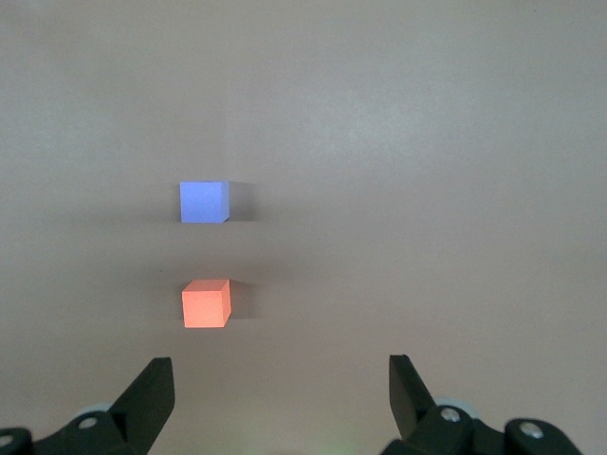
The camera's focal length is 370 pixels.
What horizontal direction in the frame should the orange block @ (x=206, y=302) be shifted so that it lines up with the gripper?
Right
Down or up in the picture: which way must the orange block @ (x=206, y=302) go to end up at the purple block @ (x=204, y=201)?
Up
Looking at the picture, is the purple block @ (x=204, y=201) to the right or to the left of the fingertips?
Left
